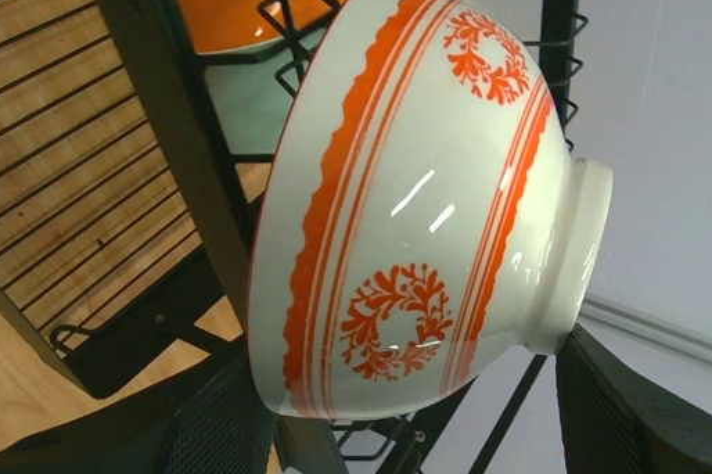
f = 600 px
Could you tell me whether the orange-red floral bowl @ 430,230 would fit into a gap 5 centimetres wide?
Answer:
no
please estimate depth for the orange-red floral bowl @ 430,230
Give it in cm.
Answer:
10.4 centimetres
